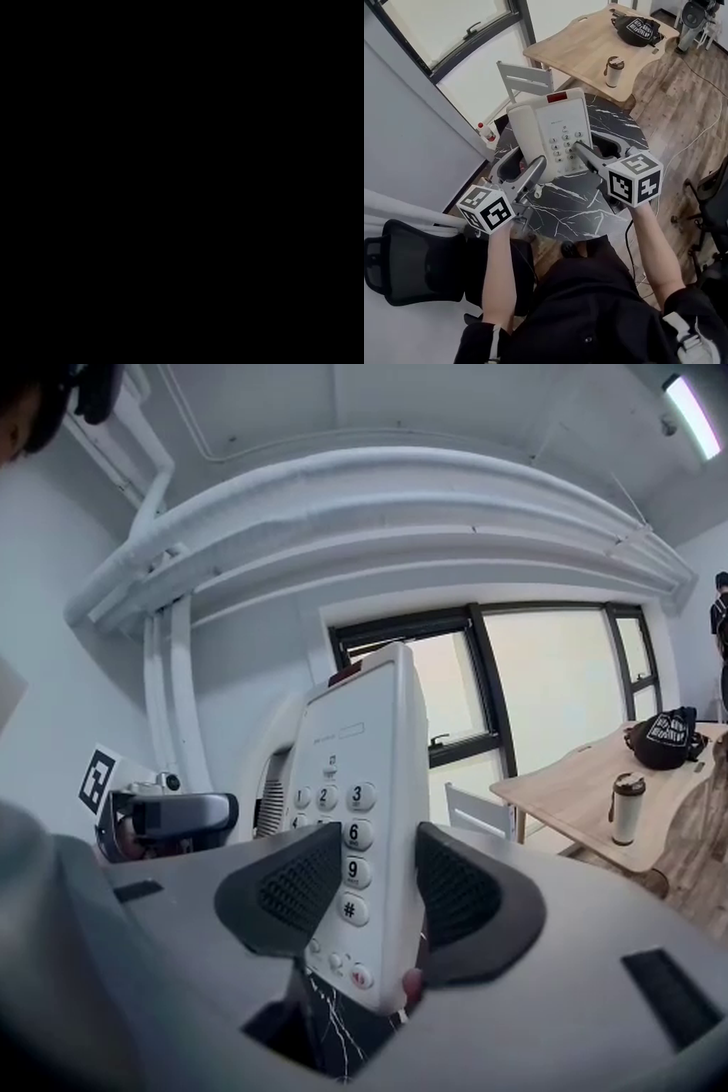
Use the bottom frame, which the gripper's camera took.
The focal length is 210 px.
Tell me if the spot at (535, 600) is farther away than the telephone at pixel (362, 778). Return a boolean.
True

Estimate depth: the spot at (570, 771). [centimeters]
78.4 centimeters

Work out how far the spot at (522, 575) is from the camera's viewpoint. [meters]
0.920 meters

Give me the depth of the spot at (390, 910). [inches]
3.2 inches

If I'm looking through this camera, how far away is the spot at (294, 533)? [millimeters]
636 millimeters

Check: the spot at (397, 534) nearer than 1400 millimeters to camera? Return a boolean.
True

